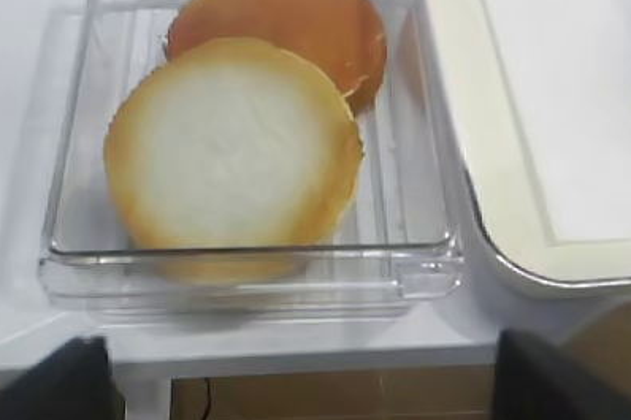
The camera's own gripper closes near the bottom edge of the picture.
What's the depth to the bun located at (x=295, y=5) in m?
0.344m
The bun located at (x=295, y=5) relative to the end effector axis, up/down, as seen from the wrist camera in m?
up 0.040m
